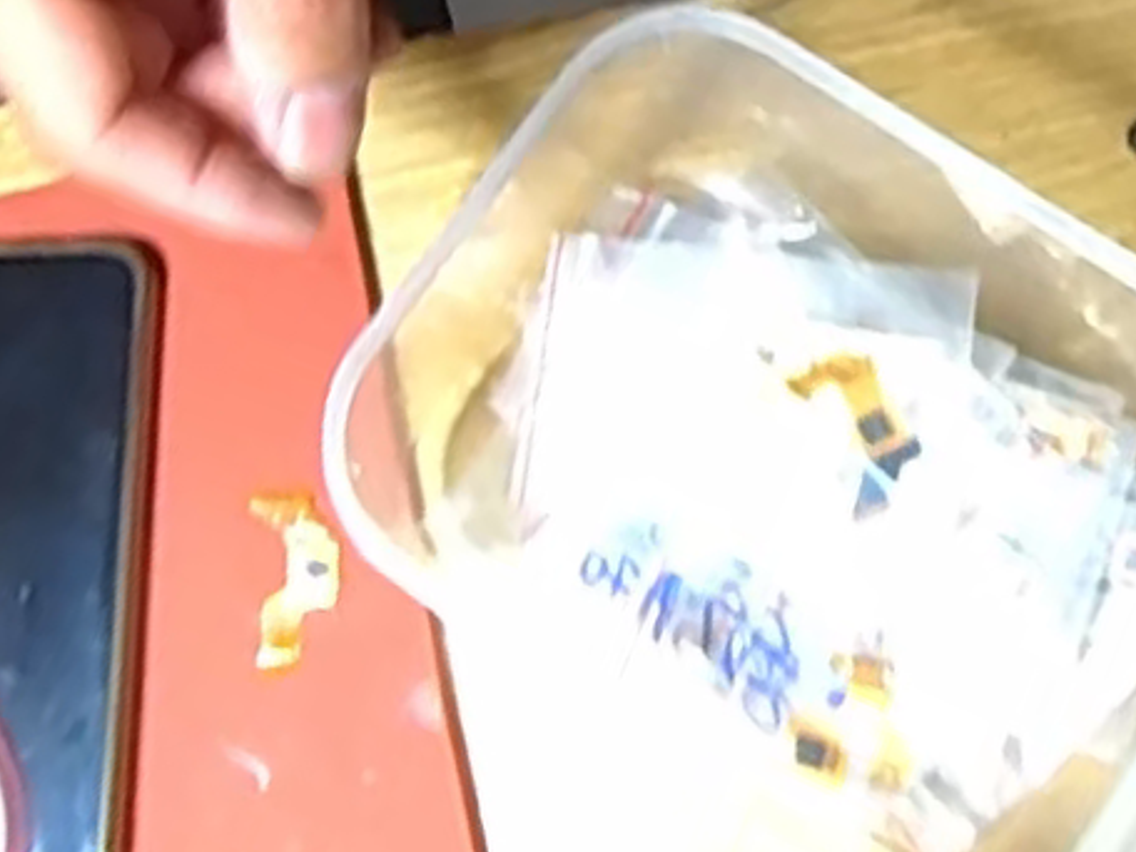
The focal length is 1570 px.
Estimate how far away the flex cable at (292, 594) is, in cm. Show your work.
Edges: (285, 492), (290, 671)
Physical size ≈ 4.0 cm
Apparent size = √((290 − 285)² + (671 − 492)²) = 179 px
Distance = focal length × physical size ÷ apparent size = 1570 × 4.0 ÷ 179 = 35.1 cm
